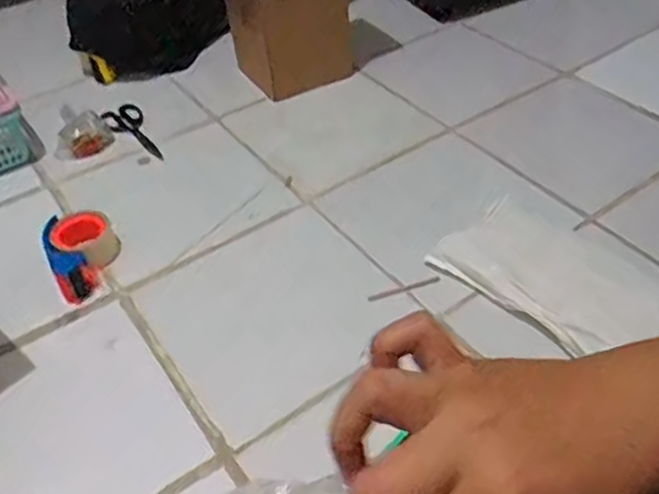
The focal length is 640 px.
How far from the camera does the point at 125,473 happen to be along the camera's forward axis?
0.726 meters

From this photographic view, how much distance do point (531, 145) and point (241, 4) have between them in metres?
0.611

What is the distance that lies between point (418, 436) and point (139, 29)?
129.9cm

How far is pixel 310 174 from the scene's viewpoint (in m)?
1.220

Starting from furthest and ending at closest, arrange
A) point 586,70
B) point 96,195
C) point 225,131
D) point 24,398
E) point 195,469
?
point 586,70
point 225,131
point 96,195
point 24,398
point 195,469

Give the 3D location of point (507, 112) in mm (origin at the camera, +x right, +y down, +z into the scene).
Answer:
(336, -254, 1191)

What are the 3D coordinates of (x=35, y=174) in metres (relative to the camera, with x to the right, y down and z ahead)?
(-0.496, -0.123, 1.116)

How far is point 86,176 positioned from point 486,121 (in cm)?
73.2

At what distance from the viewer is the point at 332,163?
1207 millimetres

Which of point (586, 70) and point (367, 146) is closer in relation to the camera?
point (367, 146)

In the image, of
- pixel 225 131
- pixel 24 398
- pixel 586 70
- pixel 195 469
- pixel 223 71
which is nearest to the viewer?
pixel 195 469

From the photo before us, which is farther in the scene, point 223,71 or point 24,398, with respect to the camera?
point 223,71

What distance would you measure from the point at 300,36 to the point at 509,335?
0.729 m

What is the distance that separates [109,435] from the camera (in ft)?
2.495

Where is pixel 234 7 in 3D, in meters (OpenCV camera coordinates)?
(-0.179, -0.458, 1.237)

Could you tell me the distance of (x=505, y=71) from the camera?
1.423 meters

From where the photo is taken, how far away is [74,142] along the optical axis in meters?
1.141

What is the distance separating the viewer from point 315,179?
1220mm

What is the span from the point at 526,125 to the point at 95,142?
783mm

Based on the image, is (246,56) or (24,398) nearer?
(24,398)

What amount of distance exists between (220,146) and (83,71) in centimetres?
40.9

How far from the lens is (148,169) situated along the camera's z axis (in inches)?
44.82

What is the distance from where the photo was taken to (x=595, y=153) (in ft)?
3.798
